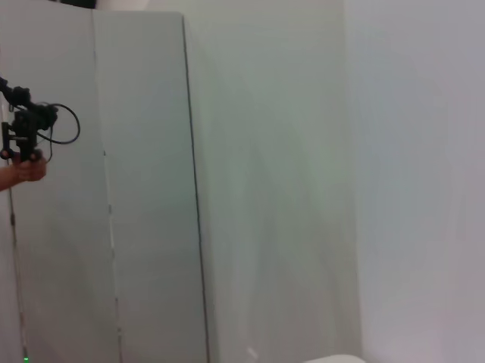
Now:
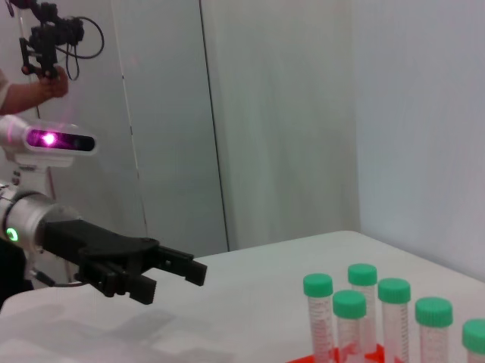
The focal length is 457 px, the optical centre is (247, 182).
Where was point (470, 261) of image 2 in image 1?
out of view
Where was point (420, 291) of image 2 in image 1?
out of view
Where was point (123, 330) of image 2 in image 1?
out of view
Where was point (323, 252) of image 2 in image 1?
out of view
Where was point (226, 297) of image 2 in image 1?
out of view
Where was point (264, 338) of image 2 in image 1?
out of view
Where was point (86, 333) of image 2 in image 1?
out of view
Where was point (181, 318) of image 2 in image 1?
out of view
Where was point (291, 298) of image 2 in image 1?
out of view
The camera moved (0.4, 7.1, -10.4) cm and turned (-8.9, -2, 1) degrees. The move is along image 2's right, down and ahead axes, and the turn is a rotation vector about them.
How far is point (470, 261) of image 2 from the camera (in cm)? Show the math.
Match in image 1: out of view, so can't triangulate
Depth by eye ≈ 66.0 cm
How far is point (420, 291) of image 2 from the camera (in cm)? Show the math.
Match in image 1: out of view, so can't triangulate
Depth by eye ≈ 61.5 cm
